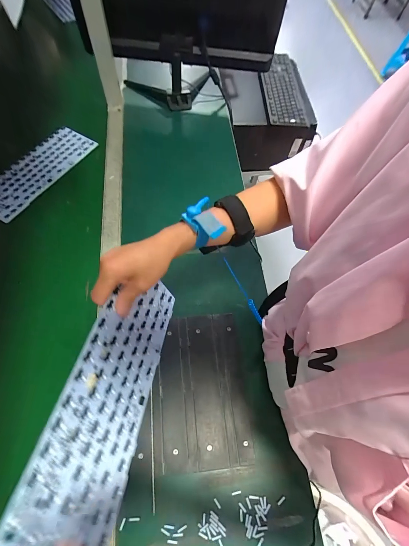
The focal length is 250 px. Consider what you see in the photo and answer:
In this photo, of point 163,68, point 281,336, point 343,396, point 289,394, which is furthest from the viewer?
point 163,68

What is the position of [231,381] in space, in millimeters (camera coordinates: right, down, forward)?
(46, 191, 402)

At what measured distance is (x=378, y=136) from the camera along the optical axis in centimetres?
22.9

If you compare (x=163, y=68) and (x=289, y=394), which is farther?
(x=163, y=68)

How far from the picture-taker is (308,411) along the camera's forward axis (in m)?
0.214

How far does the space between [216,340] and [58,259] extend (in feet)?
1.587

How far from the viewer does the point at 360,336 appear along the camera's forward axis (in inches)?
7.21

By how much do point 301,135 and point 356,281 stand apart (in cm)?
98.1

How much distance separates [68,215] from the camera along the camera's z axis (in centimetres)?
63.0

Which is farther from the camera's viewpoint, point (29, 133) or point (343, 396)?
point (29, 133)

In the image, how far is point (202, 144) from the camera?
84.2 cm

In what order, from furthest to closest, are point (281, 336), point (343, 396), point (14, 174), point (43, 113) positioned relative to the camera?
point (43, 113) → point (14, 174) → point (281, 336) → point (343, 396)

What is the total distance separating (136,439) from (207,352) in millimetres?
188

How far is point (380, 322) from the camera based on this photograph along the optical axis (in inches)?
6.96

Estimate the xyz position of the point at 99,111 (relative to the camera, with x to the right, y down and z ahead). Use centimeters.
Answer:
(-39.8, -59.2, 100.9)

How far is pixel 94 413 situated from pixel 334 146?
1.125ft

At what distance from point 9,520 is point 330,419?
253mm

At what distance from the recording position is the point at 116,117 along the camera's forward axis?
77.7 cm

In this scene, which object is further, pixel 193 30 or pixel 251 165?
pixel 251 165

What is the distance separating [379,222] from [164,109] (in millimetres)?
775

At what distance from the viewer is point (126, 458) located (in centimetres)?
25.1

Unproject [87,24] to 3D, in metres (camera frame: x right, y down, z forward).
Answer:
(-0.268, -0.555, 0.636)

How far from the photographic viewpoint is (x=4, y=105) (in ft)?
3.293
